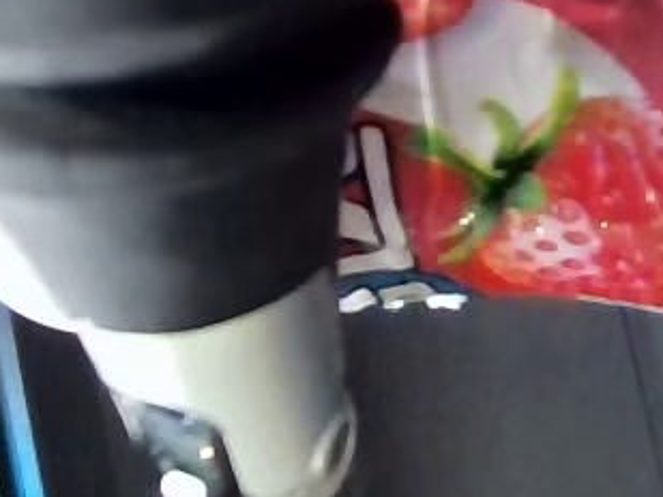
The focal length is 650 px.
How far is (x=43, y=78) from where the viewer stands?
0.188 feet

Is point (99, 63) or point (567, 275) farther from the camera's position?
point (567, 275)

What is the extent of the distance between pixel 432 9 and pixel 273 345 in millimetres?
43

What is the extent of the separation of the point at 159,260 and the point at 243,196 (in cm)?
1.2

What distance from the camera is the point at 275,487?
9.3cm

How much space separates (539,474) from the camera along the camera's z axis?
20.39 inches

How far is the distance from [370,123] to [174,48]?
0.031m

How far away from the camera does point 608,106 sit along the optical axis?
72 millimetres

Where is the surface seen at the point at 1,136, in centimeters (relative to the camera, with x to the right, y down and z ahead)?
(-2.7, -1.0, 5.9)

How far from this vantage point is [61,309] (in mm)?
79

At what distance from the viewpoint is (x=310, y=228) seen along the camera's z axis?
0.072 metres

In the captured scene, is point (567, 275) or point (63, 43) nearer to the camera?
point (63, 43)

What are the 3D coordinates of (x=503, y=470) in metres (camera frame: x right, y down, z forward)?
(0.137, 0.176, 0.524)

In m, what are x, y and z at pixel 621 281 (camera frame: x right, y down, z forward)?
(0.039, 0.005, 0.084)

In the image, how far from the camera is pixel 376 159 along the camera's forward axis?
0.083 metres

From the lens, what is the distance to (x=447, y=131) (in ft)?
0.254

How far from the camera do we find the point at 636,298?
0.283 ft

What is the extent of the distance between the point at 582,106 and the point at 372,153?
2.7 centimetres

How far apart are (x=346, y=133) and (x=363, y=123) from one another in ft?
0.046
